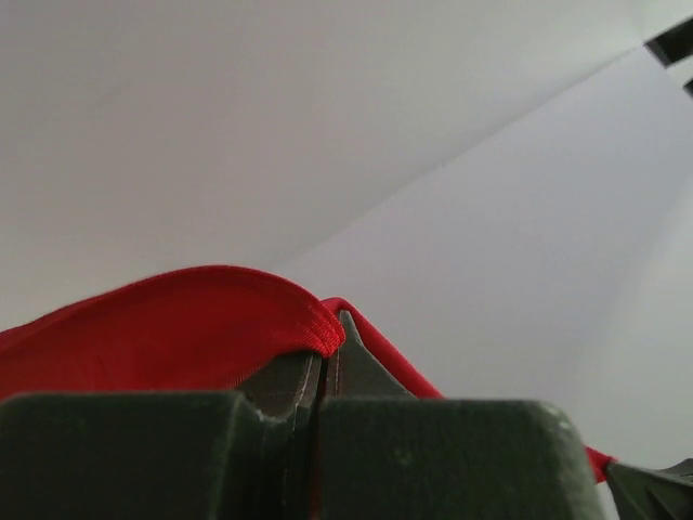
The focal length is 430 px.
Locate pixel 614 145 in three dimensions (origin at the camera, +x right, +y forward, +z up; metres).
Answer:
(0.438, 0.694, 0.197)

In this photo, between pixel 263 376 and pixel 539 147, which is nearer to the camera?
pixel 263 376

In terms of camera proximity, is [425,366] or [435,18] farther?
[425,366]

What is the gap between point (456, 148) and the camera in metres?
0.72

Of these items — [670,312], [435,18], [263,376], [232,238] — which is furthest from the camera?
[670,312]

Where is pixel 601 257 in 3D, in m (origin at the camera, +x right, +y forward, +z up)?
(0.411, 0.686, 0.013)

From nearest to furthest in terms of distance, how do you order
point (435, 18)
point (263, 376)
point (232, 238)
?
point (263, 376), point (435, 18), point (232, 238)

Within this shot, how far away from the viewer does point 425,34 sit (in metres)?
0.47

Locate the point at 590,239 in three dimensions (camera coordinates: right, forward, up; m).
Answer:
(0.396, 0.690, 0.041)

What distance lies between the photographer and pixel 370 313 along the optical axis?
29.34 inches

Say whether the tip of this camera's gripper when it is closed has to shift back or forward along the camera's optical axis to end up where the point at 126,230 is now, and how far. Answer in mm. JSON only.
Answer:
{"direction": "forward", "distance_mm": 313}

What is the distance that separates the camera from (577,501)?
0.03 meters

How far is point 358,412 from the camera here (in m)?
0.03

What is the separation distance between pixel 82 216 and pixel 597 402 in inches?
29.88

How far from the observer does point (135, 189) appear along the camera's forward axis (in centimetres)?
42.5

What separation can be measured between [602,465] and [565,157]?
0.50m

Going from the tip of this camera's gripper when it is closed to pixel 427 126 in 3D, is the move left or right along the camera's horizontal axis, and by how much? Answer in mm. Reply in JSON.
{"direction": "right", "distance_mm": 119}

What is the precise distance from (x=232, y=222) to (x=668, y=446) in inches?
29.05

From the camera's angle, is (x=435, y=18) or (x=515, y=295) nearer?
(x=435, y=18)

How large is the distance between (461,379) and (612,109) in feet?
1.69

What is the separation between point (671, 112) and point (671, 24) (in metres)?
0.17

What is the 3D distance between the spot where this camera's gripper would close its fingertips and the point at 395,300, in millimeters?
597

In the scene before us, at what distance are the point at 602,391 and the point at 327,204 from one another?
1.739 ft

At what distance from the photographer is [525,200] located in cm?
70.8

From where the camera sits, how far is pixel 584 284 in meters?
0.69

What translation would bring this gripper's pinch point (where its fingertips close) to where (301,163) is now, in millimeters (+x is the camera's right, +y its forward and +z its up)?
(-54, 384, 147)

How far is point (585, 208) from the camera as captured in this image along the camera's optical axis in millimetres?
694
